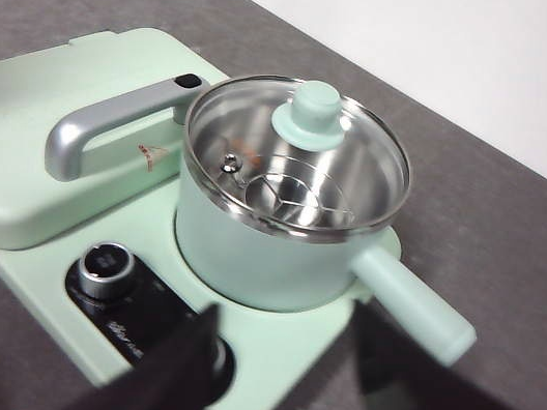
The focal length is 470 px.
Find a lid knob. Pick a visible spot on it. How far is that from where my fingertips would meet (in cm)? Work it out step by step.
Where the fingertips would meet: pixel (288, 316), depth ≈ 12.3 cm
Lid knob: pixel (308, 123), depth ≈ 28.9 cm
Forward = object depth - fingertip depth = 28.9 - 12.3 = 16.6 cm
Right of the fingertips ≈ 1.3 cm
Down from the fingertips ≈ -8.0 cm
Total distance = sqrt(forward^2 + right^2 + down^2) = sqrt(16.6^2 + 1.3^2 + (-8.0)^2) = 18.5 cm
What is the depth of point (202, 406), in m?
0.104
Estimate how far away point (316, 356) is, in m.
0.314
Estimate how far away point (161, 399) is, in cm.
7.9
